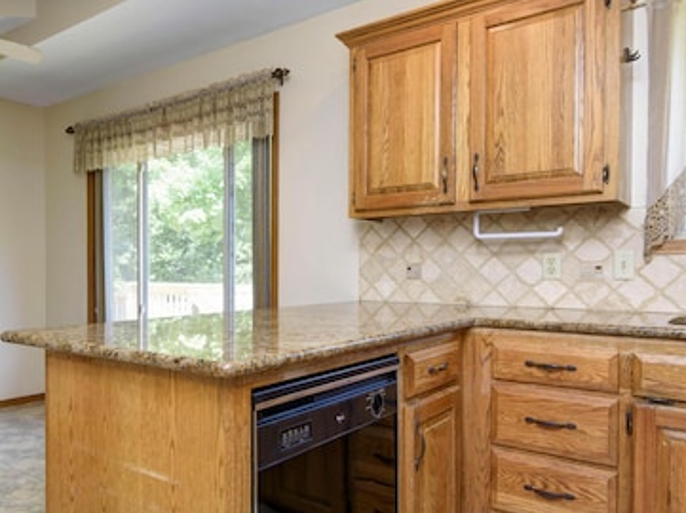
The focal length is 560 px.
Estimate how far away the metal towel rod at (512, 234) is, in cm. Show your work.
Opposite edges: (471, 230), (563, 227)
True span ≈ 39.0 cm
Span in the image = sqrt((563 - 471)^2 + (230 - 227)^2) = 92 px
Depth = focal length * true span / span in the image = 560 * 39.0 / 92 = 237.4 cm
